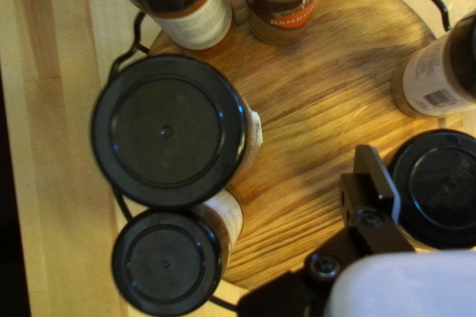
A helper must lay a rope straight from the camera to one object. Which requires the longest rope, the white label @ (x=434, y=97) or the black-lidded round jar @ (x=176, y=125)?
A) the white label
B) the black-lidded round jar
A
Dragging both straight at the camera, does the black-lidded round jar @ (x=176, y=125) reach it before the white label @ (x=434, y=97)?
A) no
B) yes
B
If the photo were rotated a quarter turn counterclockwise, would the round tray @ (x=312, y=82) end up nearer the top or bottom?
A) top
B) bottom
A
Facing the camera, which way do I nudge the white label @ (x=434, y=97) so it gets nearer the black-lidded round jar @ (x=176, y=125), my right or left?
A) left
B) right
B
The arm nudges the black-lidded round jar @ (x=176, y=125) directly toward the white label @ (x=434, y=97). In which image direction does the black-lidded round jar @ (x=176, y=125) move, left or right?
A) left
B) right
B
